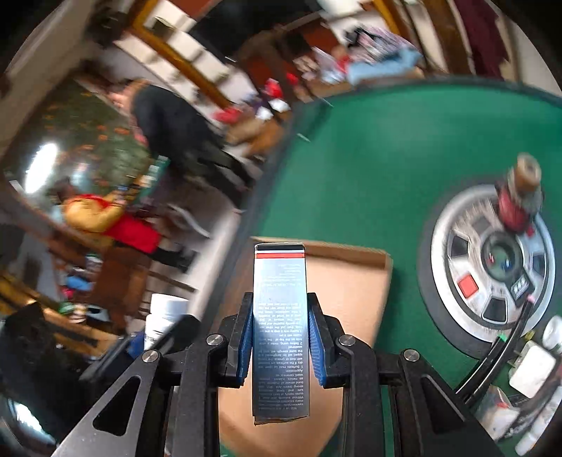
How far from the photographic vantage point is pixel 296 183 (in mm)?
389

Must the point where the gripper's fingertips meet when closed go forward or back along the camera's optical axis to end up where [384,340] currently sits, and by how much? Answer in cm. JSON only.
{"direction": "forward", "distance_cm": 6.5}

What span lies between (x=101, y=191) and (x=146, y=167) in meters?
0.759

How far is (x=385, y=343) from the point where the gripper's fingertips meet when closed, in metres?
0.149

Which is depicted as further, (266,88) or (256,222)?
(266,88)

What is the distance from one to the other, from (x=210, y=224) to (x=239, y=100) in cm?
166.6

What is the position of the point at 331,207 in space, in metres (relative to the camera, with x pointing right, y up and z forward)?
(0.082, 0.053, 0.318)

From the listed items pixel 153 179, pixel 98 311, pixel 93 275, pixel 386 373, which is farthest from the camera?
pixel 98 311

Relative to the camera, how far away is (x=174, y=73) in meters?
1.861

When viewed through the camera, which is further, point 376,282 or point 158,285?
point 158,285

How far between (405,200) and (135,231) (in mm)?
1733

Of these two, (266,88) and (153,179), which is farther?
(266,88)

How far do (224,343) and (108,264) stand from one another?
282.9 cm

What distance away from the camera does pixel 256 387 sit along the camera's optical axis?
0.090 m

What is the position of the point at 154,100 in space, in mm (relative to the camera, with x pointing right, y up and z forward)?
(-723, 838, 908)

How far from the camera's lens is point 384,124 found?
32.5cm

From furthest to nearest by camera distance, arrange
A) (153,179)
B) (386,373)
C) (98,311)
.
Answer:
(98,311), (153,179), (386,373)

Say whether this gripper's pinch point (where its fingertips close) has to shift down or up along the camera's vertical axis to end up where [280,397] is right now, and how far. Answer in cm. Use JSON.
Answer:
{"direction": "down", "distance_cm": 4.1}

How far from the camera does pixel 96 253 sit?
2.005 m

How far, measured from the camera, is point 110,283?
2.028 meters

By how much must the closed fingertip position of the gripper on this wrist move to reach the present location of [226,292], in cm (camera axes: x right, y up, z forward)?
(-8.8, -4.9, 22.8)

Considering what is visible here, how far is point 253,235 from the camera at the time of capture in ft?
1.293

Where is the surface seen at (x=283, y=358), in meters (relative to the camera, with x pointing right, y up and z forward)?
(0.003, -0.055, 0.093)

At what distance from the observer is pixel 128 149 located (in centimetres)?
226.6

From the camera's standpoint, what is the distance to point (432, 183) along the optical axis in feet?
0.755

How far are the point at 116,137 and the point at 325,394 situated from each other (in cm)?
334.6

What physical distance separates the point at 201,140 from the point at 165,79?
6.408 feet
